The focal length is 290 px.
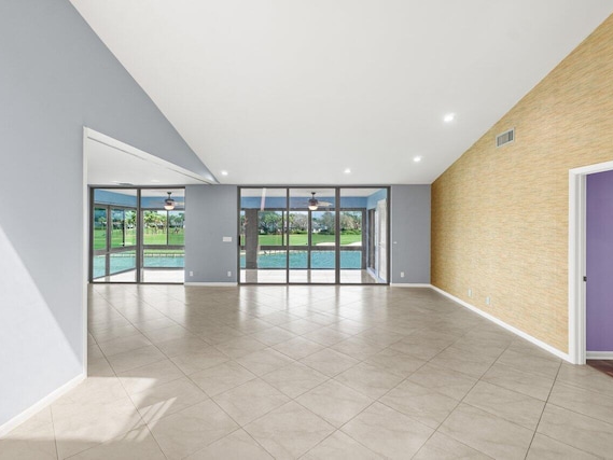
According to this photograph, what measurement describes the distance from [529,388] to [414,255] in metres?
4.61

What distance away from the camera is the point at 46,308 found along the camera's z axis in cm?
237

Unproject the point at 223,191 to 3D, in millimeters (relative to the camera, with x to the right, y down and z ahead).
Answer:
(-2071, -968, 7188)

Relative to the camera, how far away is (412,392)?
8.28 ft

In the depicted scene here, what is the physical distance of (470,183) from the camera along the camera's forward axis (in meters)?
5.31

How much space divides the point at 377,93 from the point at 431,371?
11.0 ft

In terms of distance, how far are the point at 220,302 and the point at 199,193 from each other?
2.95 m

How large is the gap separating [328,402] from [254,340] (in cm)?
159

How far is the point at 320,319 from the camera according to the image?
4614 mm

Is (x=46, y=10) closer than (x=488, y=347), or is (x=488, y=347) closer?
(x=46, y=10)

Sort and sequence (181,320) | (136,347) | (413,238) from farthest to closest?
(413,238), (181,320), (136,347)

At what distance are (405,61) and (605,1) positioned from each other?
1776 millimetres

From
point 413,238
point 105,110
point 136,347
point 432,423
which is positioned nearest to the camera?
point 432,423

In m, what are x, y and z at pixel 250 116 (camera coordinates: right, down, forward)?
(-0.83, -1.68, 4.29)

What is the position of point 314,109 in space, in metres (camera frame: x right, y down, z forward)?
(0.11, -1.73, 4.13)

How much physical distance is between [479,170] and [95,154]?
241 inches

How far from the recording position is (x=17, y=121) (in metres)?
2.14

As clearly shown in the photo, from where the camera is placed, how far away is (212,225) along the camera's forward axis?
7.21 metres

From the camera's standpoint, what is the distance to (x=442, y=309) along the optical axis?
5246mm

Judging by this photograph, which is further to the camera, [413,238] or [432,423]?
[413,238]

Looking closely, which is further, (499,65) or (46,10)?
(499,65)

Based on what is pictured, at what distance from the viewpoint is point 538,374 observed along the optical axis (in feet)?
9.45

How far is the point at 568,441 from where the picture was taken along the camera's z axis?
1.95 metres
